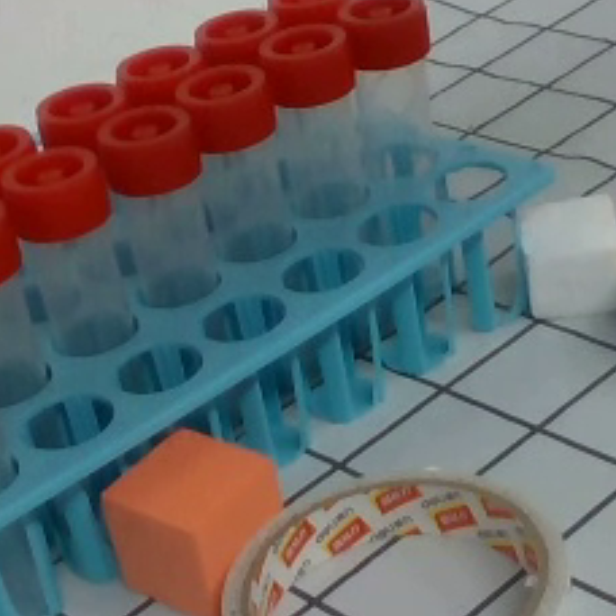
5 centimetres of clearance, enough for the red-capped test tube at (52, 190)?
Yes

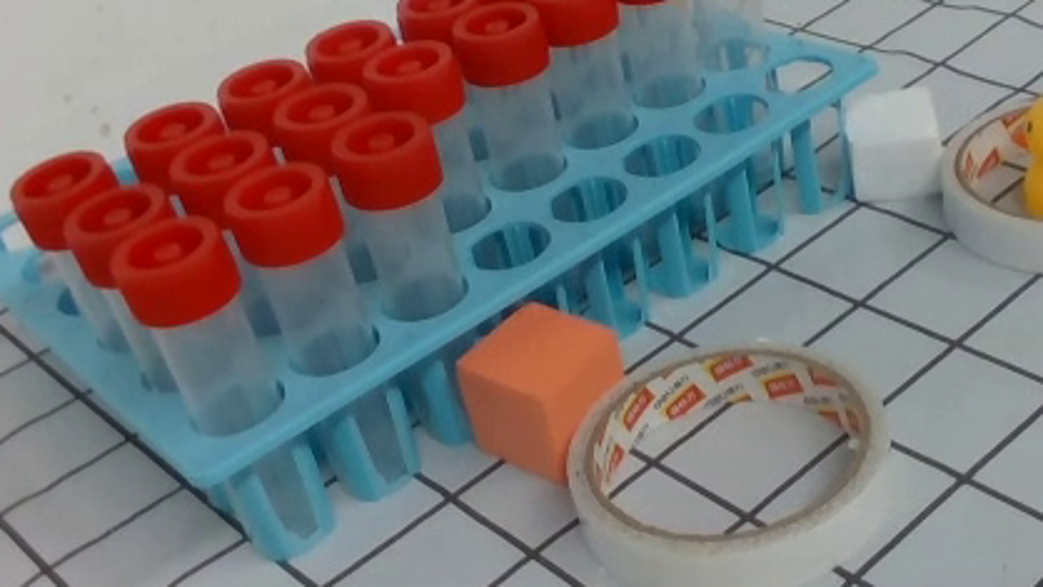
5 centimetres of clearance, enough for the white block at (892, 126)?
Yes

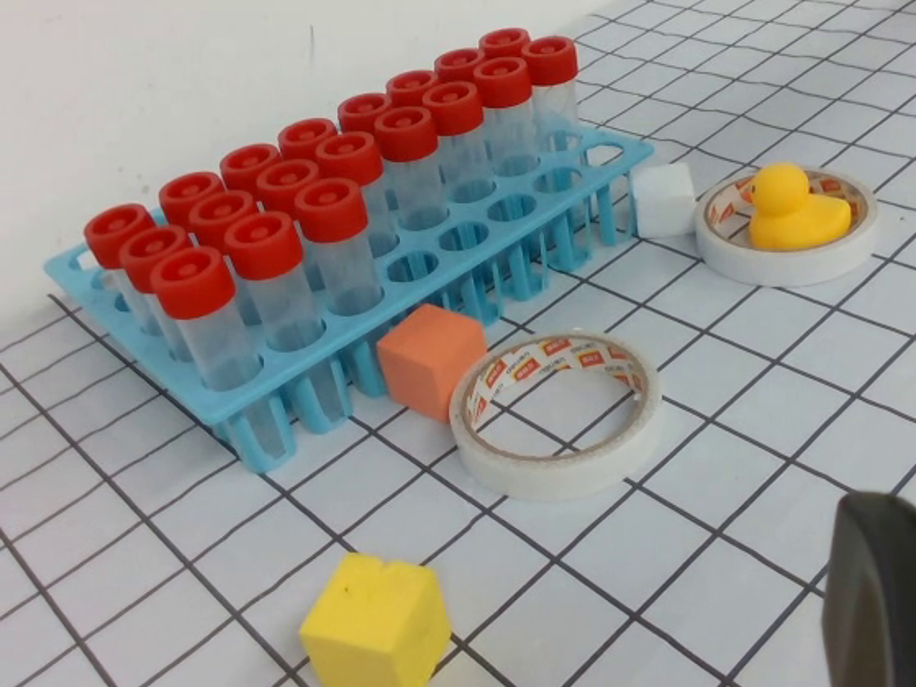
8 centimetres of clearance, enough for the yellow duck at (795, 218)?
Yes

